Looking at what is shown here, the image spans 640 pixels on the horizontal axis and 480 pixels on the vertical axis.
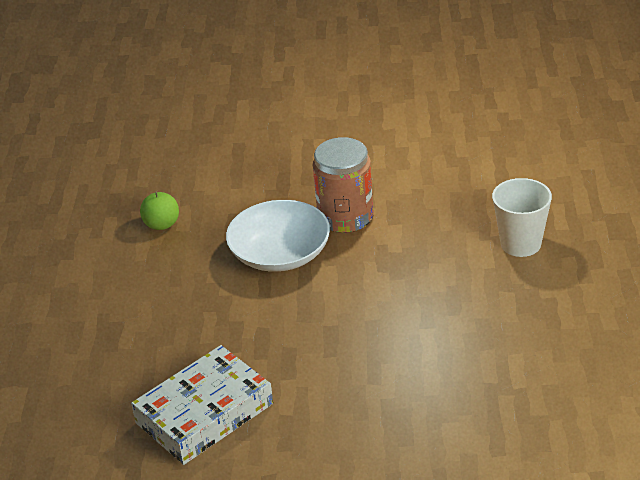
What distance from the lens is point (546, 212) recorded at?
204.7 centimetres

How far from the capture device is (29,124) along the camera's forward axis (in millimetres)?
2475

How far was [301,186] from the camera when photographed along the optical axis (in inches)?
89.42

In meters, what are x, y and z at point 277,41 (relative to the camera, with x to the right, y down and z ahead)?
(-0.081, -0.378, 2.633)

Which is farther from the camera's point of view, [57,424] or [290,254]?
[290,254]

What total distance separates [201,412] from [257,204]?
44.9 centimetres

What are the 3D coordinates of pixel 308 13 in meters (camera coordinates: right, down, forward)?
(-0.022, -0.443, 2.707)

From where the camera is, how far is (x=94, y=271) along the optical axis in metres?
2.14

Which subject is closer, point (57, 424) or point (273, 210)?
point (57, 424)

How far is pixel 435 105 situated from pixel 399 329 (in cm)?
57.6

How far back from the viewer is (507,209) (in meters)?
2.11

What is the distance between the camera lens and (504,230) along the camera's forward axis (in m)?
2.07

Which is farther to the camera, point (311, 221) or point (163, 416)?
point (311, 221)

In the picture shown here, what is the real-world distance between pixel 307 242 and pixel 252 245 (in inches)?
3.38

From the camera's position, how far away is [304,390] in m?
1.91

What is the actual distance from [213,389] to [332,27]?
101.5cm

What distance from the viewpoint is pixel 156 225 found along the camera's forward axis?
7.157 feet
